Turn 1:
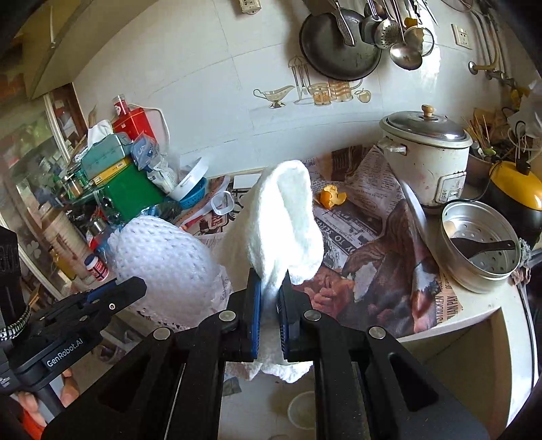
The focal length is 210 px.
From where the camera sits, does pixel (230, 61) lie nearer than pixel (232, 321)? no
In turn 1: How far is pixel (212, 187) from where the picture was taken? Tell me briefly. 29.7 inches from the camera.
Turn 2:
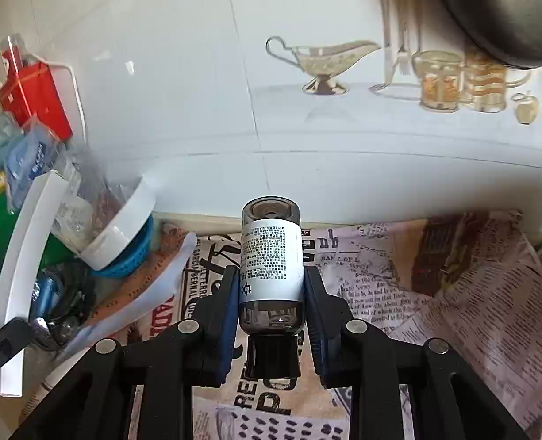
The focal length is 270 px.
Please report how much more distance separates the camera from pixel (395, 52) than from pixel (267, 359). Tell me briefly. Looks like 7.6 inches.
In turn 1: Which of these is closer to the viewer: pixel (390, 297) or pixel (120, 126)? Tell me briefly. Should be pixel (390, 297).
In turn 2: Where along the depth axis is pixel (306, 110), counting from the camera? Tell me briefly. Somewhere near 15.4 inches.
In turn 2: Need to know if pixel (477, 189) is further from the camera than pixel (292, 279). yes
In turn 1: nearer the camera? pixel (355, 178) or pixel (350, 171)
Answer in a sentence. Pixel (355, 178) is nearer.
